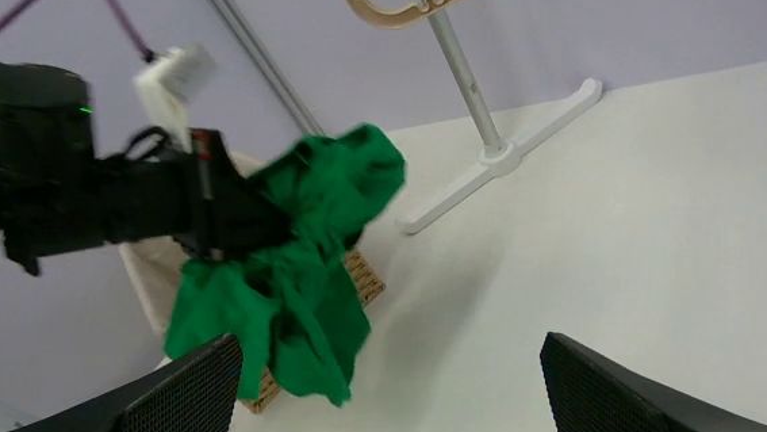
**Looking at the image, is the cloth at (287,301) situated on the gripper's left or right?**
left

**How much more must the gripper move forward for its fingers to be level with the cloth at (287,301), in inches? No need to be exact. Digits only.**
7

